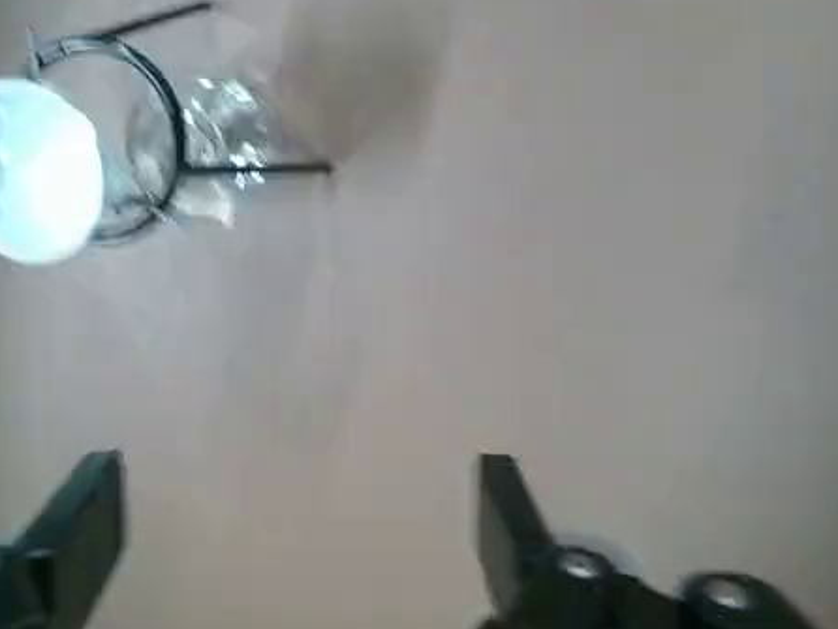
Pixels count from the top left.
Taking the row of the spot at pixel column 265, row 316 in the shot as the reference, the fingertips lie below it.
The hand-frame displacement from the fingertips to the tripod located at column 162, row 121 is 3.8 inches left, 3.1 inches up and 10.8 inches forward.
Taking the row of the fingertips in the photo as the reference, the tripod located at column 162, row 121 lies above it.
